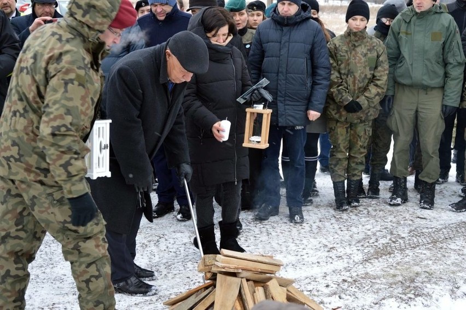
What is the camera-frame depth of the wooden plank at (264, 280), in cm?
409.8
